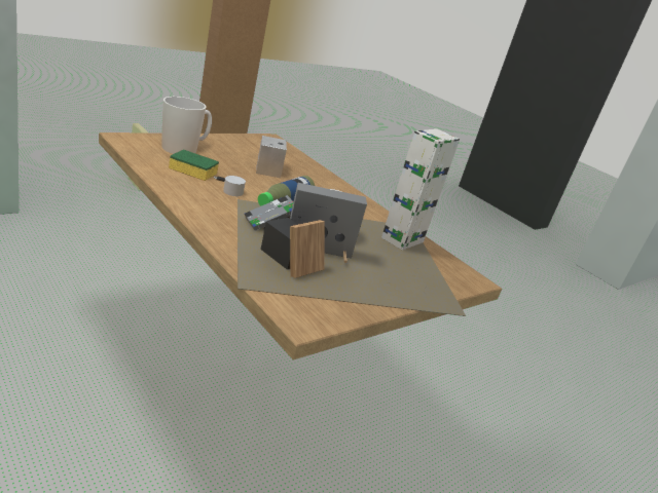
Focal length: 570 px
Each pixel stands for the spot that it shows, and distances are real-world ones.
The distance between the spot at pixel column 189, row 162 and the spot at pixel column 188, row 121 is 4.8in.
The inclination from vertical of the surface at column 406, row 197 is 0°.
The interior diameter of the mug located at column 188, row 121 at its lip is 3.5in.
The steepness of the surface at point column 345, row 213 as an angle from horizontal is 90°.
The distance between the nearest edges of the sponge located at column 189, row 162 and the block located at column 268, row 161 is 3.9in.
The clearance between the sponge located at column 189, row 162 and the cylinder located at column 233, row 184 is 1.9in.
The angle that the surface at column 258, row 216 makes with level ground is 26°.
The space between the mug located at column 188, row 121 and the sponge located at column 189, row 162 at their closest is 1.5in.
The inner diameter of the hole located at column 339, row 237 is 0.7in.
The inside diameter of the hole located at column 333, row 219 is 0.6in.
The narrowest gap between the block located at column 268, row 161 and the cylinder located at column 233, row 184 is 4.7in.
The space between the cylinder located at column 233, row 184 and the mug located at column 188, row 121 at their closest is 7.0in.
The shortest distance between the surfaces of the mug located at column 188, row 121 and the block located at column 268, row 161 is 5.0in.
